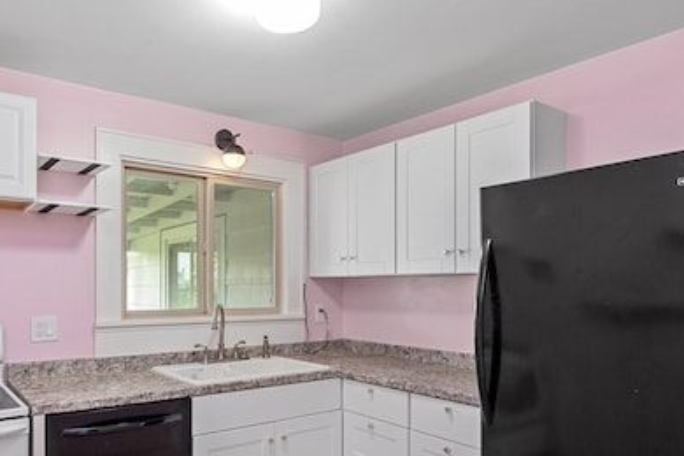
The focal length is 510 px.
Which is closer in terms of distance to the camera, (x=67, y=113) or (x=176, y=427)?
(x=176, y=427)

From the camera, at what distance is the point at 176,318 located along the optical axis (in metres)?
2.82

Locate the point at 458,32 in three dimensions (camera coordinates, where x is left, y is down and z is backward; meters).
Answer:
(-0.45, -0.78, -2.29)

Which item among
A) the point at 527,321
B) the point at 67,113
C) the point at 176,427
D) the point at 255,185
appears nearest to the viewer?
the point at 527,321

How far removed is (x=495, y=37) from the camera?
2357 millimetres

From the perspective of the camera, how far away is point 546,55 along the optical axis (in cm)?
257

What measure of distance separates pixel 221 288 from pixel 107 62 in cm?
143

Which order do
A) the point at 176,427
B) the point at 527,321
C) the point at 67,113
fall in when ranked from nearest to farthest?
1. the point at 527,321
2. the point at 176,427
3. the point at 67,113

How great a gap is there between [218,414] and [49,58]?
181 centimetres

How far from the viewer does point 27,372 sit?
220cm

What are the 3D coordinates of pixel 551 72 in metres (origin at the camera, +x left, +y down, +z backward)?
(-0.98, -0.73, -2.77)

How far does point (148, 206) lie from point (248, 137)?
80cm

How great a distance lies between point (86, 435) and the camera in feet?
5.93

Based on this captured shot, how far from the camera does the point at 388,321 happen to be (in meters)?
3.37

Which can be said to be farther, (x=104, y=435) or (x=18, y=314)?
(x=18, y=314)

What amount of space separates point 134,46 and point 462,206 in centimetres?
169

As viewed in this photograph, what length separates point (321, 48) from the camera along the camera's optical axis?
234cm

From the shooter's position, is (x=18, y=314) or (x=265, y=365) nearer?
(x=18, y=314)

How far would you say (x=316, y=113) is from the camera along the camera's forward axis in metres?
3.19

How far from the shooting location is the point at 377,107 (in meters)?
3.16

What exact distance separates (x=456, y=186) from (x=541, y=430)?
1.36m

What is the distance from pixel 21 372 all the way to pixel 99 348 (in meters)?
0.39

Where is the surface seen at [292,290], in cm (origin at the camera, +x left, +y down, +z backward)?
(35, 42, -341)
